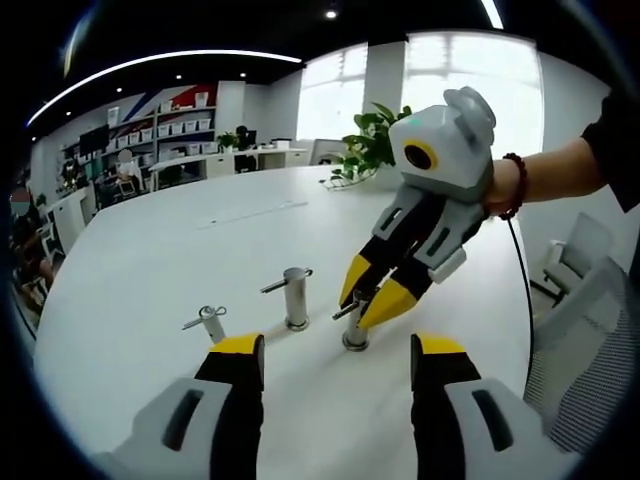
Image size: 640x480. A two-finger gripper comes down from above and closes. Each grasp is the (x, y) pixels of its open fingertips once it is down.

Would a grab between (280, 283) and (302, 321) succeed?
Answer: Yes

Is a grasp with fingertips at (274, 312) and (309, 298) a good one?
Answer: No

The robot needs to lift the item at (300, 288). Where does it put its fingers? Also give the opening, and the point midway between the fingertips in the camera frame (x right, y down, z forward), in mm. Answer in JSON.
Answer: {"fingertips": [[266, 324], [311, 284]], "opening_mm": 67, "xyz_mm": [-38, 54, 186]}

